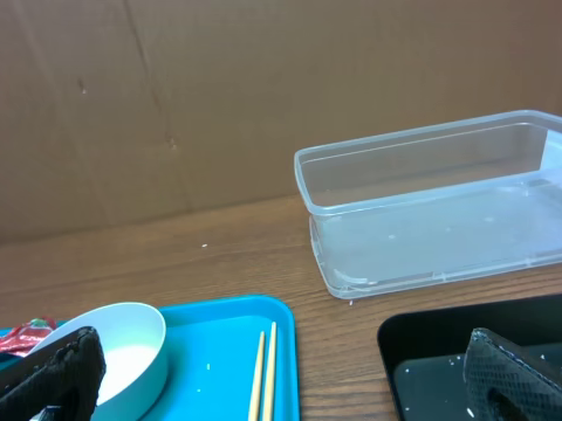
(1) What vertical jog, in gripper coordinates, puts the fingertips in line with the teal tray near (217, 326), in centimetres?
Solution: Down 18.9cm
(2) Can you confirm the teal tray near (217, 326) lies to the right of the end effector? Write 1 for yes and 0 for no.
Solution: 0
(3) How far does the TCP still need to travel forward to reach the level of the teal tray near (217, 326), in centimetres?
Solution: ~21.9cm
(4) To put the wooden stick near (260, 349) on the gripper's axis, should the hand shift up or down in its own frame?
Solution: Down
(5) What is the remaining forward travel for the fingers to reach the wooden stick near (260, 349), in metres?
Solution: ~0.178m
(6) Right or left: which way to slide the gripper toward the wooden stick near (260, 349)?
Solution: Left
